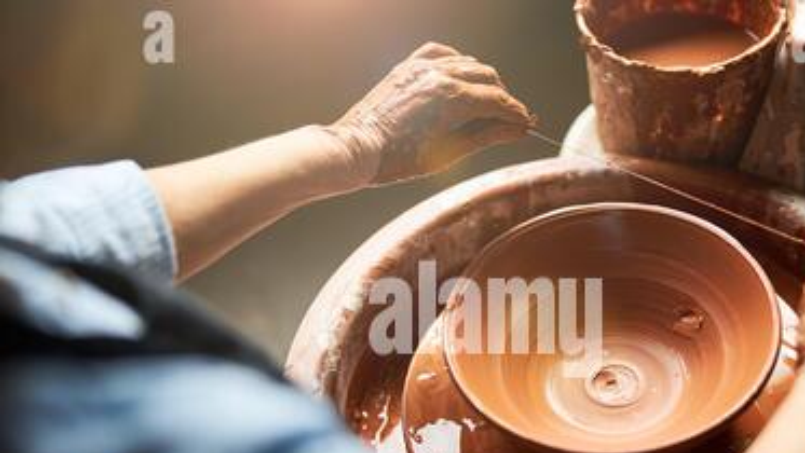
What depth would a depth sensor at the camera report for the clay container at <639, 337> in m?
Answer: about 1.21 m
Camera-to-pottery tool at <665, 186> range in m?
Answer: about 1.28 m
